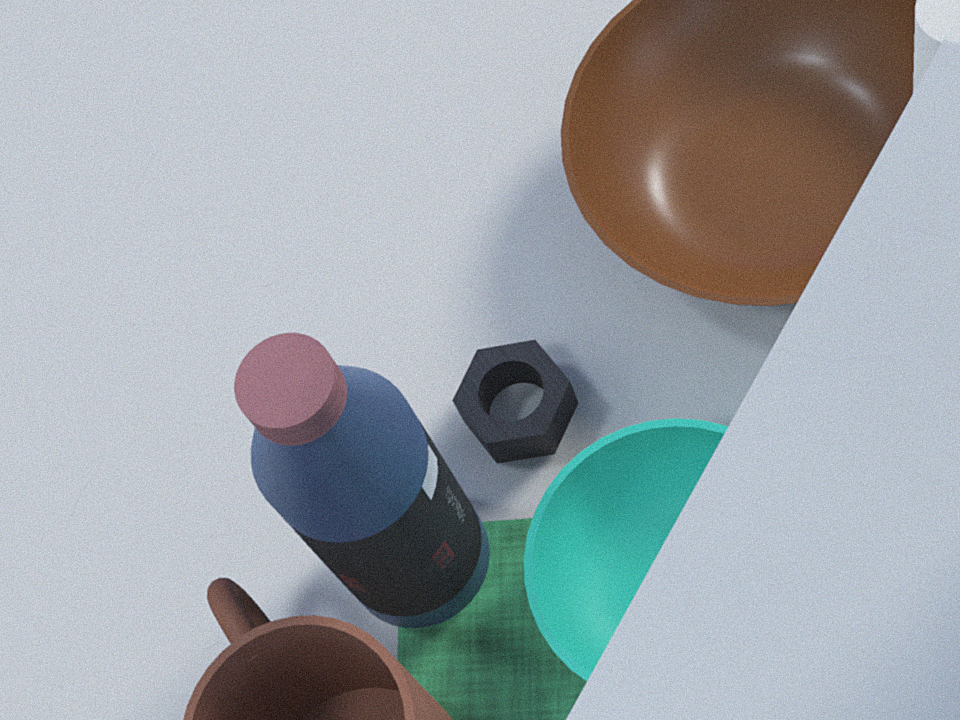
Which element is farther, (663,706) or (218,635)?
(218,635)

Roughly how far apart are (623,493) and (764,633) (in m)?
0.317

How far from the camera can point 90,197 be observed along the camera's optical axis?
0.733 m

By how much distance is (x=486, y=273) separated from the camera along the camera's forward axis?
67.6cm

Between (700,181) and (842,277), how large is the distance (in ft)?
1.155

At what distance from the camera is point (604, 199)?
649 mm

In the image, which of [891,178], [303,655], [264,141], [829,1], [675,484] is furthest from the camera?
[264,141]

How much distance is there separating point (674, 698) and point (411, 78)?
0.469 metres

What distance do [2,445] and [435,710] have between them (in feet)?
0.772

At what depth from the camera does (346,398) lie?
0.503m

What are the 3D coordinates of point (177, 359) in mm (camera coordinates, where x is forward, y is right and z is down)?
(689, -122, 0)

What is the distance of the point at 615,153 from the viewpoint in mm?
665

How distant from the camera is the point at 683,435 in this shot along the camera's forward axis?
0.600 m

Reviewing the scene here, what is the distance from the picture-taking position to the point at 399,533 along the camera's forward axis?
21.33 inches

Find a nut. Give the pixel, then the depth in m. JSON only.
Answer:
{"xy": [503, 374], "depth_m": 0.643}

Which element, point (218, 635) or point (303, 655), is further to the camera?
point (218, 635)

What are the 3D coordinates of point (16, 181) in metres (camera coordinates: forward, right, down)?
(0.745, -0.202, -0.078)

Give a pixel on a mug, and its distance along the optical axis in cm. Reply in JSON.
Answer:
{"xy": [301, 669], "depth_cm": 57.7}

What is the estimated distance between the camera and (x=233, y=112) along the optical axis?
0.736 metres
